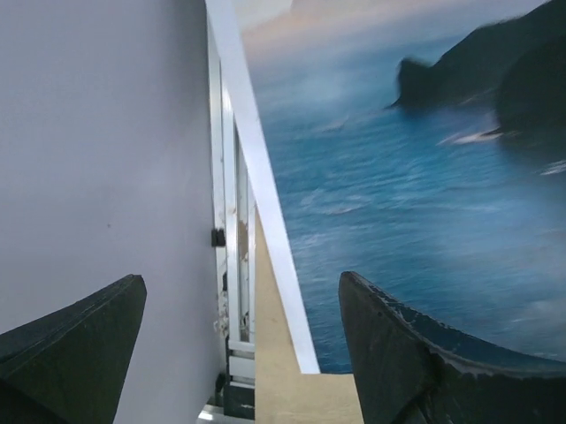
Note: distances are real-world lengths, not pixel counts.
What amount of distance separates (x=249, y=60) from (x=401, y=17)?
0.094 m

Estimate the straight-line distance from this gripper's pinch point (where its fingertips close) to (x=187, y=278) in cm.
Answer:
16.6

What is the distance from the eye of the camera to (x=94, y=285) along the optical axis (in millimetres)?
192

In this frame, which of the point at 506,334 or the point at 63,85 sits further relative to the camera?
the point at 506,334

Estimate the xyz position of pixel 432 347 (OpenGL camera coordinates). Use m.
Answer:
(0.030, -0.027, -0.077)

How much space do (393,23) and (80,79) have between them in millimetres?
173

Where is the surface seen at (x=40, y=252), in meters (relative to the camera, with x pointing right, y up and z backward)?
(-0.104, -0.017, -0.155)

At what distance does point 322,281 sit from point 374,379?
178mm

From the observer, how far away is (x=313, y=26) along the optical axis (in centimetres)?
23.2

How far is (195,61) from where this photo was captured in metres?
0.275

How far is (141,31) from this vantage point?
21.5cm

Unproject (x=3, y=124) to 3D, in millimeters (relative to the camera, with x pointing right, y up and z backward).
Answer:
(-103, 33, -134)

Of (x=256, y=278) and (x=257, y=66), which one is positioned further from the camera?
(x=256, y=278)

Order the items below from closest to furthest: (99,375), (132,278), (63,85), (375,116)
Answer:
(99,375) → (132,278) → (63,85) → (375,116)

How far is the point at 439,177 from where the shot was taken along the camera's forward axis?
0.246 m

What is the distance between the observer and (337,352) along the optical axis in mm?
298

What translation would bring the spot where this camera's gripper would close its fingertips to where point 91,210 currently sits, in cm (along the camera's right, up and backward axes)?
(-8.1, 2.7, -3.9)

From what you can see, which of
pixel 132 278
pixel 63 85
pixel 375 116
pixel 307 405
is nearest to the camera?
pixel 132 278

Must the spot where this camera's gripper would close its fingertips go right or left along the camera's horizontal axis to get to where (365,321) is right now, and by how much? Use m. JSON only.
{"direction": "right", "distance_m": 0.040}

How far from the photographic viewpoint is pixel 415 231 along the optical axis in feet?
0.850

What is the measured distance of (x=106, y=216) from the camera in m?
0.199

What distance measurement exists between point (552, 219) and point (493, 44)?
0.112 meters

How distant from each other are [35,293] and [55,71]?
0.314ft

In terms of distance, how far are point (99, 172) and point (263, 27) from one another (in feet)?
0.441

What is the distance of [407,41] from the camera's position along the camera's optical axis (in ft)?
0.741

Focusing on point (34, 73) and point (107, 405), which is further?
point (34, 73)

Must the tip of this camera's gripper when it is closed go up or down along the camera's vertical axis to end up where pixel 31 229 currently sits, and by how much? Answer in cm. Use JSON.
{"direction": "up", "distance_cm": 1.9}
